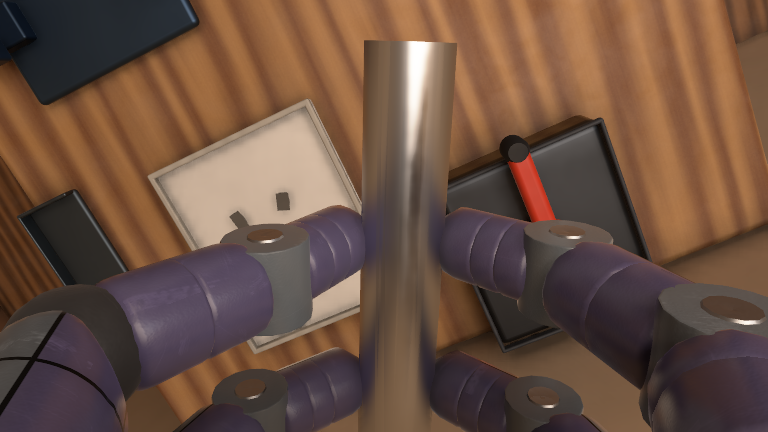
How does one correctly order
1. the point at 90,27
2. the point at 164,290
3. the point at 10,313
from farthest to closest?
the point at 10,313 > the point at 90,27 > the point at 164,290

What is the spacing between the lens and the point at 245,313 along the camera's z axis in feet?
0.338

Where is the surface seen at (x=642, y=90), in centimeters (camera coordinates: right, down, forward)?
(24.3, -11.8, 49.8)

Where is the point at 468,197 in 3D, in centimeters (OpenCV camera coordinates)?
(7.7, -1.7, 48.3)

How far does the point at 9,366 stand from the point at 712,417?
8.6cm

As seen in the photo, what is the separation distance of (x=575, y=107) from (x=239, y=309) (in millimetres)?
470

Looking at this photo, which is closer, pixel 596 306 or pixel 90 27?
pixel 596 306

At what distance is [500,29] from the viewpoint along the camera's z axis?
486 mm

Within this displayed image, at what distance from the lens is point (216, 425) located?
12.3 cm

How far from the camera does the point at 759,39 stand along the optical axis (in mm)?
1177

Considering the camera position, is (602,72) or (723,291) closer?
(723,291)

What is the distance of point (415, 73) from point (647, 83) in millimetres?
458

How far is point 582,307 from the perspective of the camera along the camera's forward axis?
0.333ft

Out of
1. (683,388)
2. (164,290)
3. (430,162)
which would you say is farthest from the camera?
(430,162)

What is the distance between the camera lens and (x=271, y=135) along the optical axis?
51.4 centimetres

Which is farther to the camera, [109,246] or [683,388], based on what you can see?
[109,246]

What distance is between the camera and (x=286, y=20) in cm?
49.0

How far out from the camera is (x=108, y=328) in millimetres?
85

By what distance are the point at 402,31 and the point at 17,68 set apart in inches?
14.66

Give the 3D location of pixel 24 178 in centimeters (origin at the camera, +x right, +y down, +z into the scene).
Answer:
(-36.9, -3.8, 54.4)

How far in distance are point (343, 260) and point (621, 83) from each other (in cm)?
45.6

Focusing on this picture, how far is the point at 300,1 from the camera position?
1.591 feet

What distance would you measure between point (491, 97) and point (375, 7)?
0.136 meters
